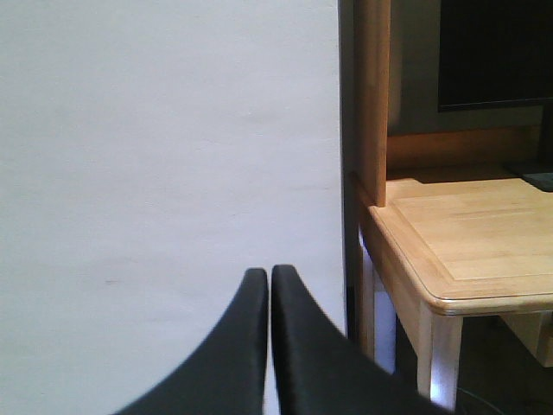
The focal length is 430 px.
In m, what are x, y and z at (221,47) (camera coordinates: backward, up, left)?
(-0.708, 0.234, 0.077)

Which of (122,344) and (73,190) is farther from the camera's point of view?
(122,344)

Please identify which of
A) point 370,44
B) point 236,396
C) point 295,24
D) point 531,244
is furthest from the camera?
point 370,44

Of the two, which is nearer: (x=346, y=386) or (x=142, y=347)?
(x=346, y=386)

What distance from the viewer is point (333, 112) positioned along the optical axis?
739mm

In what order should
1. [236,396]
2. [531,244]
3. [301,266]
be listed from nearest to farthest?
[236,396] → [531,244] → [301,266]

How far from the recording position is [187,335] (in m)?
0.90

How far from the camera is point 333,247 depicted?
0.83m

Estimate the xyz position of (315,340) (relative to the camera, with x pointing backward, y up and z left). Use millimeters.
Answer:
(-81, -28, -9)

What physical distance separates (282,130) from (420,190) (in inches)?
12.34

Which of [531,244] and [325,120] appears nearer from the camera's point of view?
[531,244]

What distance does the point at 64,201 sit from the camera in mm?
800

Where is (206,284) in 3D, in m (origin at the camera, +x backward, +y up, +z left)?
(-0.860, -0.189, 0.124)

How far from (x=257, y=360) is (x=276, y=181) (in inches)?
28.01

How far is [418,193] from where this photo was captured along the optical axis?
84.1cm

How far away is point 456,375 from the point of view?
53.7cm

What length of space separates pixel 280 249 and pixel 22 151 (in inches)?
19.72

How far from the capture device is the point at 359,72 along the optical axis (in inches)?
32.84

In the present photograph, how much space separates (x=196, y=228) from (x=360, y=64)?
1.460 feet

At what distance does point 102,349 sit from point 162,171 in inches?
16.77

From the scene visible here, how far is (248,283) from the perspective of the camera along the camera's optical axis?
10.3 cm

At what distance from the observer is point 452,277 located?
55.3 cm

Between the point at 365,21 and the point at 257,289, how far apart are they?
772 mm
